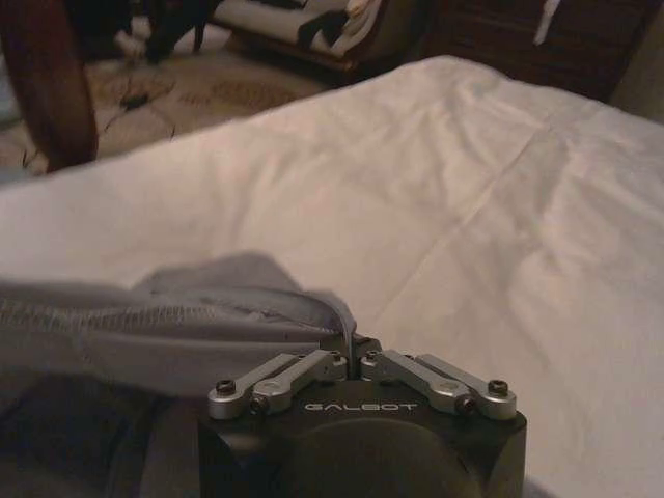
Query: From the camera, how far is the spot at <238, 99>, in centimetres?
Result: It's 258.6 cm away.
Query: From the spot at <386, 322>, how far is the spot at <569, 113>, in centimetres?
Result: My estimate is 95.4 cm.
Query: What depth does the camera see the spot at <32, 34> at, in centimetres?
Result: About 52.5 cm.
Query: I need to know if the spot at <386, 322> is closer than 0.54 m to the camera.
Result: Yes.
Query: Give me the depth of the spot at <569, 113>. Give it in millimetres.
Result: Roughly 1013 mm.
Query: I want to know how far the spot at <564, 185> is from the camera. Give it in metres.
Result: Somewhere near 0.662 m.
